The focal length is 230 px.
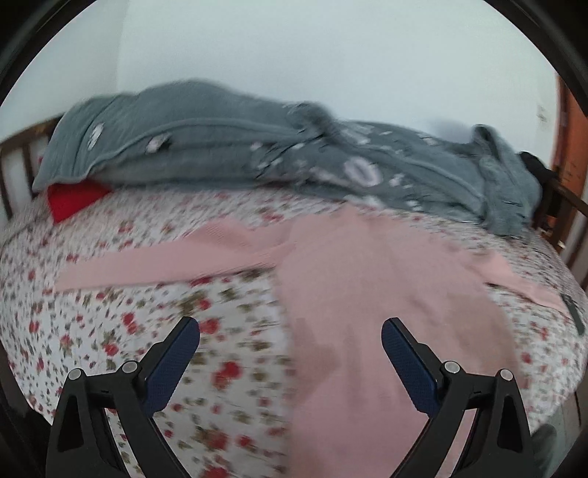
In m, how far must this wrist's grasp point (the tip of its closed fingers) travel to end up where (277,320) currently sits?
0.131

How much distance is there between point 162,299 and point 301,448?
238 millimetres

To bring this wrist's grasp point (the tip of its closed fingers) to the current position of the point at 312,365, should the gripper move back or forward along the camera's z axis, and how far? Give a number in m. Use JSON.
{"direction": "forward", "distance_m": 0.081}

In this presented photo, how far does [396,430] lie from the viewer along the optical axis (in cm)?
15.4

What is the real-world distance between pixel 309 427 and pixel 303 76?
3.065ft

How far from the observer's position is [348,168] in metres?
0.502

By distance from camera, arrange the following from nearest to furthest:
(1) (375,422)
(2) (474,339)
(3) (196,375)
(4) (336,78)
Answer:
1. (1) (375,422)
2. (3) (196,375)
3. (2) (474,339)
4. (4) (336,78)

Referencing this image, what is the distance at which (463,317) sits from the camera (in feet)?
0.831

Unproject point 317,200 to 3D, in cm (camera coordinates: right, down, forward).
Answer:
(6.7, -13.5, 54.6)

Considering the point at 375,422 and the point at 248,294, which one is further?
the point at 248,294

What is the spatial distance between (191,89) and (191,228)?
1.358 ft

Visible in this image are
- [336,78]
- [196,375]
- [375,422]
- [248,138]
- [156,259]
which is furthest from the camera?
[336,78]

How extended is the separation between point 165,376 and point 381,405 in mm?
201

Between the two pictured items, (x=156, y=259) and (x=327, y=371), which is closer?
(x=327, y=371)

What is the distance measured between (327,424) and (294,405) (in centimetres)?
3.8

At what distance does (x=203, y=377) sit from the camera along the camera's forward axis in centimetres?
19.0

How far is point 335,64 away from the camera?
0.593 meters

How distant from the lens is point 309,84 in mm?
649

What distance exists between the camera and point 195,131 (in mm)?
435

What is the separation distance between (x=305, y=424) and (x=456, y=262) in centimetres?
41.5

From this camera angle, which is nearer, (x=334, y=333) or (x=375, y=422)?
(x=375, y=422)

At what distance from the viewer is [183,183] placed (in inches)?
21.29

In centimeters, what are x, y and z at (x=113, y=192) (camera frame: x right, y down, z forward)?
(-57.7, -20.7, 55.1)

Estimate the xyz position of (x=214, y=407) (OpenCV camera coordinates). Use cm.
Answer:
(-7.2, 14.3, 16.9)

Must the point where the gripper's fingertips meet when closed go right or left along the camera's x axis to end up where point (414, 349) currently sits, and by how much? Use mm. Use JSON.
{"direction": "right", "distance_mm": 52}

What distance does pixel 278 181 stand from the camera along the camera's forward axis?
0.596 metres

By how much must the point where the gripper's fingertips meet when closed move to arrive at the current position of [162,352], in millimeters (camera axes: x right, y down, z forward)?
(-51, 4, -56)
